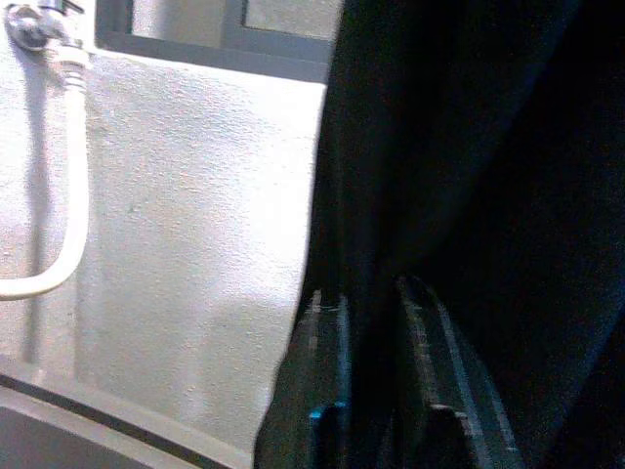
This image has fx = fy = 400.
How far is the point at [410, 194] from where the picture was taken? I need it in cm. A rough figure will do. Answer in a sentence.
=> Along the camera's viewing axis, the point at [410, 194] is 9 cm out.
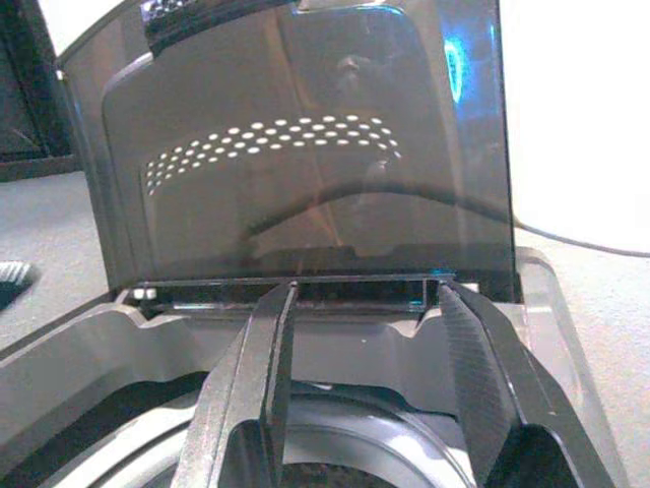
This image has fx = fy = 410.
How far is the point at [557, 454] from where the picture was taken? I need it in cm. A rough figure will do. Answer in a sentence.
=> Along the camera's viewing axis, the point at [557, 454] is 6 cm out.
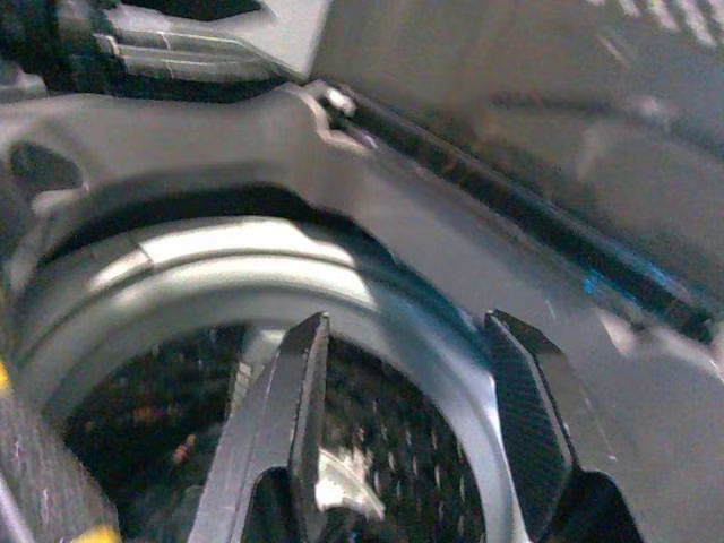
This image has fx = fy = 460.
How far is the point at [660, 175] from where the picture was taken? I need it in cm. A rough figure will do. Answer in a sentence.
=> Along the camera's viewing axis, the point at [660, 175] is 27 cm out.
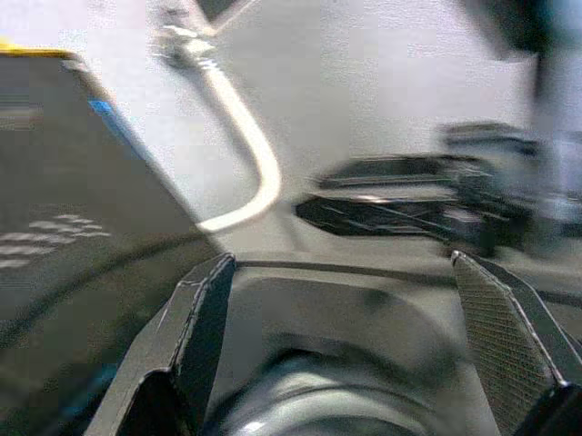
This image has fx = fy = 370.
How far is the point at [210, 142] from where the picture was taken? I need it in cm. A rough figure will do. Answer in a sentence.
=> Along the camera's viewing axis, the point at [210, 142] is 67 cm out.
